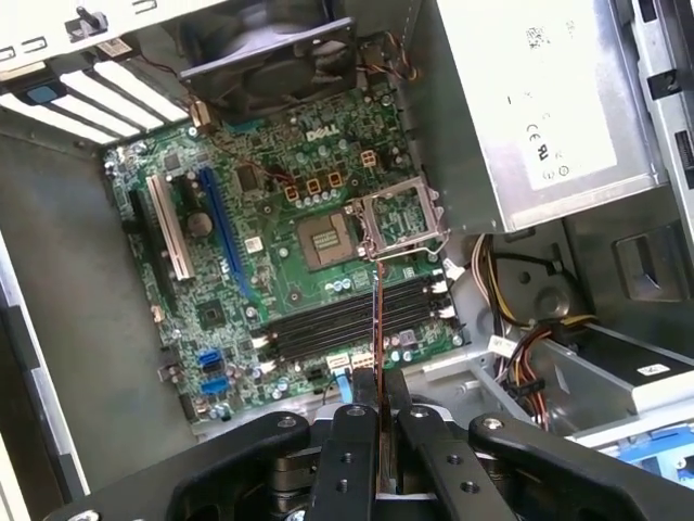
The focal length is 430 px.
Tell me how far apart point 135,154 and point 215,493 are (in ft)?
1.082

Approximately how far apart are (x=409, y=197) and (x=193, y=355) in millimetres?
222

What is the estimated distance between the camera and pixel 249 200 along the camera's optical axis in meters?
0.350

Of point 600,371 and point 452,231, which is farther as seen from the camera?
point 452,231

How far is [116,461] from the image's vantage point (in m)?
0.268

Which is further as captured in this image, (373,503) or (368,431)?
(368,431)

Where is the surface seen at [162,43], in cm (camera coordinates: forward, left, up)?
(21.0, 9.2, 11.0)

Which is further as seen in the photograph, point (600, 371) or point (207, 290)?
point (207, 290)

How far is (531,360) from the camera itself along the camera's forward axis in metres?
0.341

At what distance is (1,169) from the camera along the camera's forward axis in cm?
25.0

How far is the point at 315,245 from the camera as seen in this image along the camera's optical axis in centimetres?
35.0

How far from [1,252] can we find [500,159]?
0.242 m

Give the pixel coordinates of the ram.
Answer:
(377, 327)

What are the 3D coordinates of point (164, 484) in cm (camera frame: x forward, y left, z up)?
(8.2, 3.6, -4.2)

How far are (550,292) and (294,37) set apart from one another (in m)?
0.283

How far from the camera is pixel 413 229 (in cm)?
34.9

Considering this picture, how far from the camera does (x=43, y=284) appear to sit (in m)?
0.254

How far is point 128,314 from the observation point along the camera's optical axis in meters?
0.329
